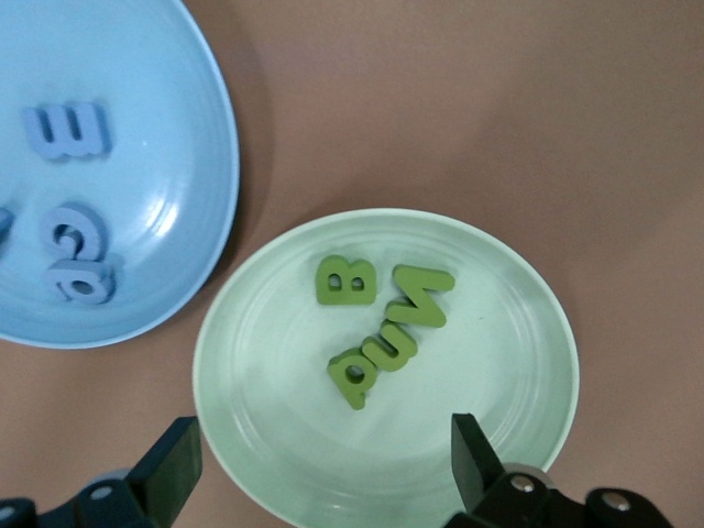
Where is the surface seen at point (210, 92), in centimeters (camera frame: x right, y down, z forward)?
(-6.4, -7.8, 19.0)

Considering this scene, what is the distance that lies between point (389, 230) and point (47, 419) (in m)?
0.247

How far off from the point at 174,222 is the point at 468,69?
16.4 cm

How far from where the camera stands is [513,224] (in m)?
0.219

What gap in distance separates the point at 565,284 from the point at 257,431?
0.631 feet

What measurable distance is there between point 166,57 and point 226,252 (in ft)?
0.318

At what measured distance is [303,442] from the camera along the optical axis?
0.842 ft

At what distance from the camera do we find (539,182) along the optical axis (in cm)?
21.3

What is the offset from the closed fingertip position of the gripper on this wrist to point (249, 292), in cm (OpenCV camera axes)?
(-4.3, -4.6, 5.5)

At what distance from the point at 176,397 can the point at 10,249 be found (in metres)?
0.121

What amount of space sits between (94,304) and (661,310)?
1.011ft

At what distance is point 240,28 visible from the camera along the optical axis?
19.9cm

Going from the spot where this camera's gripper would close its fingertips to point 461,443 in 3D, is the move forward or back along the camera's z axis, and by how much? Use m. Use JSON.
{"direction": "back", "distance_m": 0.032}

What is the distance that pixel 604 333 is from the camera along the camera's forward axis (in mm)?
234

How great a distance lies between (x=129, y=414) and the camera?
0.263 m

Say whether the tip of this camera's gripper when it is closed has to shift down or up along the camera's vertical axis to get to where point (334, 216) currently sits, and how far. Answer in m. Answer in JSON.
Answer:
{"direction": "up", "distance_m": 0.082}

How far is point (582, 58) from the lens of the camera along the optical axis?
0.196 metres

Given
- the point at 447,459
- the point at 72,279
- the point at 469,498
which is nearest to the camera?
the point at 469,498

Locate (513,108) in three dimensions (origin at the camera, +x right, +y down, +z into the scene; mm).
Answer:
(76, -76, 204)

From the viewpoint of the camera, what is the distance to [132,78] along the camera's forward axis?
0.202 meters

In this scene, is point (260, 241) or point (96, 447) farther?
point (96, 447)

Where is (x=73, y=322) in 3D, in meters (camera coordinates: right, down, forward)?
(-0.151, 0.030, 0.226)

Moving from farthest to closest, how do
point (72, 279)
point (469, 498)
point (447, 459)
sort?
point (447, 459) > point (72, 279) > point (469, 498)

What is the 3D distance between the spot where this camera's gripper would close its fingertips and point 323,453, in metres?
0.111

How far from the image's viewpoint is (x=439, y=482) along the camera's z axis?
25.7cm

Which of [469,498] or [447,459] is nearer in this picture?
[469,498]
